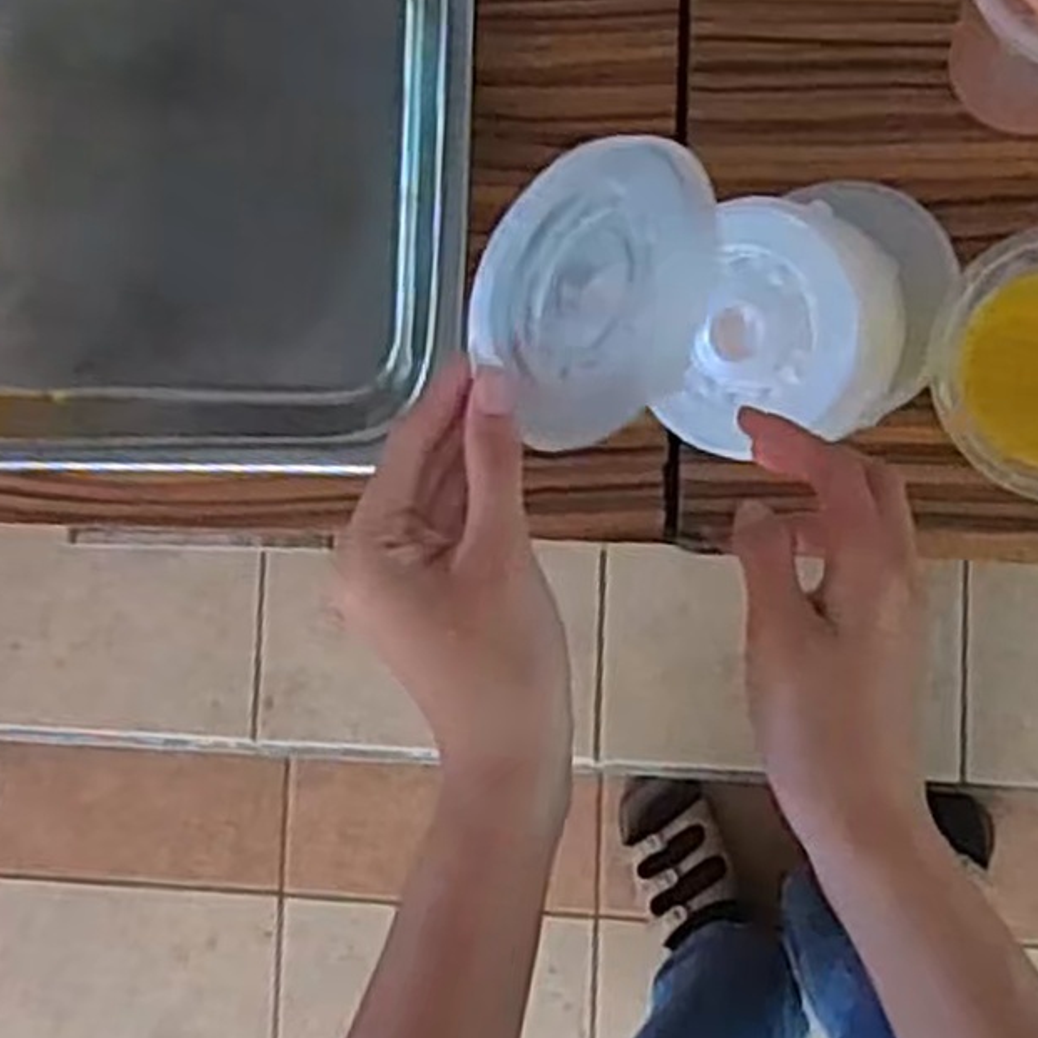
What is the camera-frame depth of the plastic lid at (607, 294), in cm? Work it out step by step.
Edges: (593, 139), (593, 447)
Physical size across the view: about 9.1 cm
Size in pixels = 447 - 139 = 308 px
Focal length: about 1330 px
Distance = focal length * physical size / size in pixels = 1330 * 9.1 / 308 = 39.3 cm
